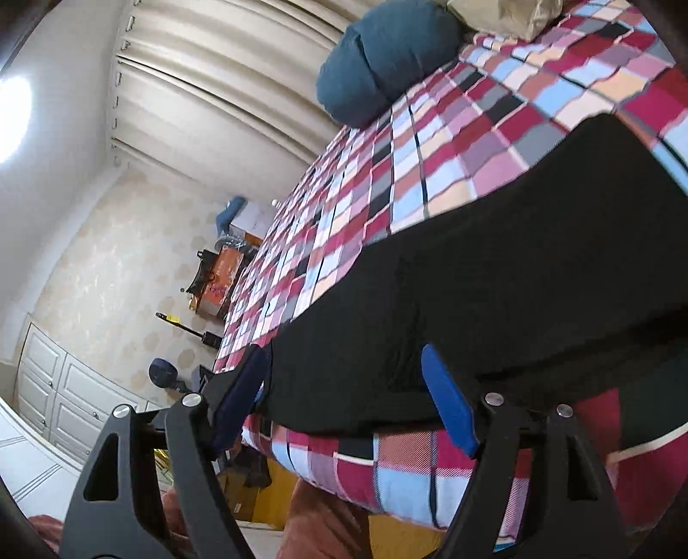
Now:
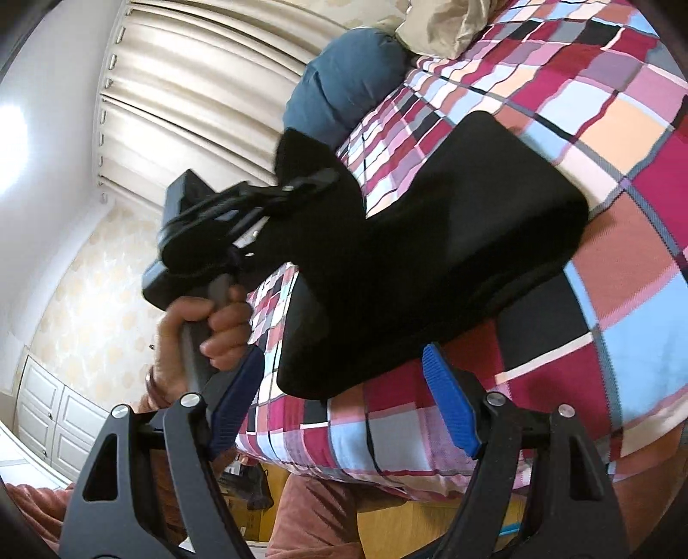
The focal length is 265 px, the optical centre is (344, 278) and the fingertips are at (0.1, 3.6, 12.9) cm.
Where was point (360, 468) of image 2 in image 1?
[409, 517]
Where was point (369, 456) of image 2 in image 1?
[427, 513]
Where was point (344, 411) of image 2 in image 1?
[397, 457]
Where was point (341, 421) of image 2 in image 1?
[391, 466]
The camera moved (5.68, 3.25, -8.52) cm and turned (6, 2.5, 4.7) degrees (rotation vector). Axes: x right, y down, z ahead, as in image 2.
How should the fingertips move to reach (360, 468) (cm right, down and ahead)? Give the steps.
Same point in image 1: (409, 517)
Lens distortion: too large to triangulate
Depth by eye ≈ 21.7 cm
Right of the camera ≈ 1.7 cm
Down from the camera ≈ 19.2 cm
From the fingertips = (right, down, depth) − fingertips = (1.7, 19.2, 21.7) − (0.1, 3.6, 12.9) = (1.6, 15.6, 8.8) cm
Between the fingers? no
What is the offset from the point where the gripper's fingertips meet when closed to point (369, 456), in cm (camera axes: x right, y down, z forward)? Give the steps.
Same point in image 1: (427, 513)
Lens distortion: too large to triangulate
Depth by eye ≈ 21.1 cm
Right of the camera ≈ 2.4 cm
Down from the camera ≈ 17.0 cm
From the fingertips = (right, down, depth) − fingertips = (2.4, 17.0, 21.1) − (0.1, 3.6, 12.9) = (2.3, 13.4, 8.2) cm
Between the fingers? no
